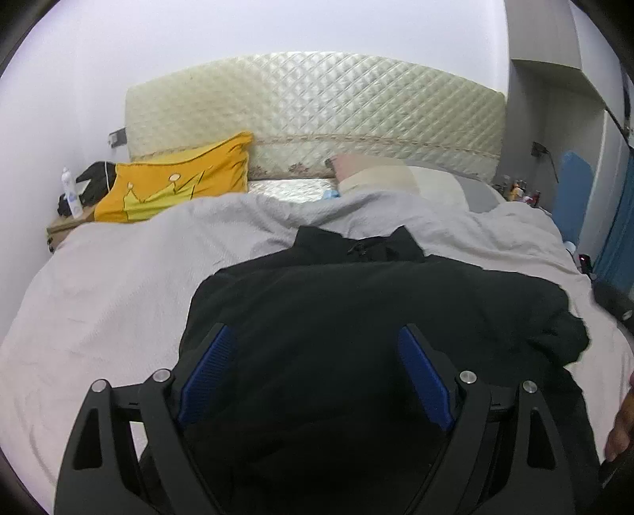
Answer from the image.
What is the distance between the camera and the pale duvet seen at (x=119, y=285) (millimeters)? 331
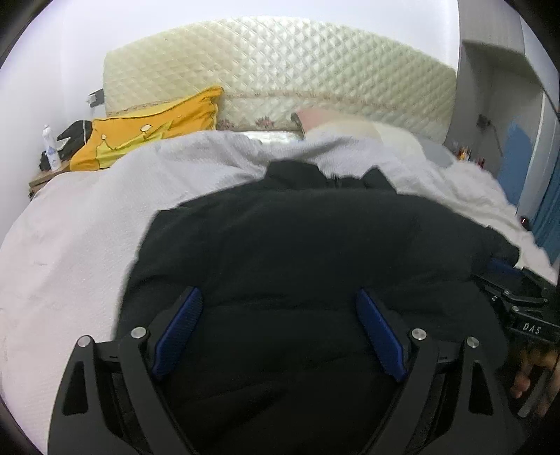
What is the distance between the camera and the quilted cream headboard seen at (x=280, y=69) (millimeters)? 613
